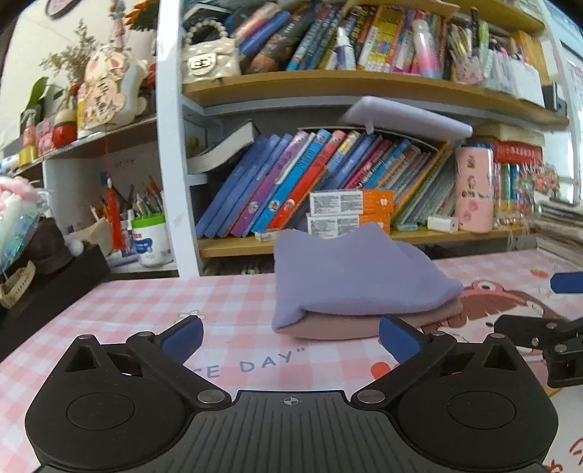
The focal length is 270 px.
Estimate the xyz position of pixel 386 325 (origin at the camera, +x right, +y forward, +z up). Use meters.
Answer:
(0.046, 0.126, -0.037)

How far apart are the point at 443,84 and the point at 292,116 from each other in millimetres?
321

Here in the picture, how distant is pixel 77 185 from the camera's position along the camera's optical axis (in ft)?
1.863

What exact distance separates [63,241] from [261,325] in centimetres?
41.0

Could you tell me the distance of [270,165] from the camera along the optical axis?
0.481 metres

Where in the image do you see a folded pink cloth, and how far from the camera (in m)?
(338, 325), 0.236 m

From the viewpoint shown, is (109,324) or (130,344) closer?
(130,344)

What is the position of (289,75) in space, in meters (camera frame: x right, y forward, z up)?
(-0.005, 0.369, 0.282)

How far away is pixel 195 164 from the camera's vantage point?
43.2cm

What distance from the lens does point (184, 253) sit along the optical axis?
43.1 cm

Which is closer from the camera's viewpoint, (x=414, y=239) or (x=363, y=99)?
(x=363, y=99)

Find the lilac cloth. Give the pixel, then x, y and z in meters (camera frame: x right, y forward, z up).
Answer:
(349, 280), at (0.056, 0.263, -0.028)

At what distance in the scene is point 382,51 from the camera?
0.409 m

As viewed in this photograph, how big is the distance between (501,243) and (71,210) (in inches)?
41.52

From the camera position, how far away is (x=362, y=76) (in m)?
0.367

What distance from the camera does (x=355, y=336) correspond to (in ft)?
0.790

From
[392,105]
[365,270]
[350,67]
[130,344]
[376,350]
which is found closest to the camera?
[130,344]

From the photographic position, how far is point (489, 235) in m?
0.436

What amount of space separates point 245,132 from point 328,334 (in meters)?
0.347

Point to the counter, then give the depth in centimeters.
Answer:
(145, 302), 35.3 centimeters
